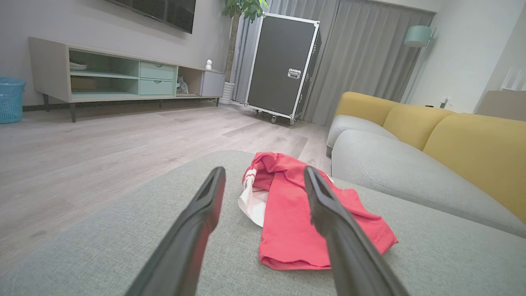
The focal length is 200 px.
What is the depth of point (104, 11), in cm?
153.9
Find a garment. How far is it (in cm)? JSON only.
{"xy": [287, 222], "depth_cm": 27.2}
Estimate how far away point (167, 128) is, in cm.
166.3
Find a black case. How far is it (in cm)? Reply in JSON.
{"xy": [283, 65], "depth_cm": 250.8}
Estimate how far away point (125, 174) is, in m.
0.953
